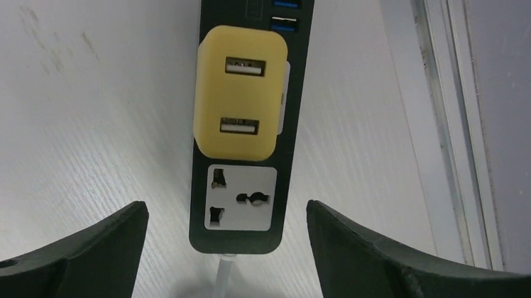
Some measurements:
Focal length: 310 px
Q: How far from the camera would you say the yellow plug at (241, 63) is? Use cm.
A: 9.5 cm.
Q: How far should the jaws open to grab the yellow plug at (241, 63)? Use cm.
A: 2.7 cm.
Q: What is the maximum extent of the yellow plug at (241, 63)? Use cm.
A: 4.1 cm.
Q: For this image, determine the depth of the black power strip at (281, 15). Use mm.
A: 130 mm.
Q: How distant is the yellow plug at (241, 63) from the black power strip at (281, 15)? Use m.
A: 0.052 m.
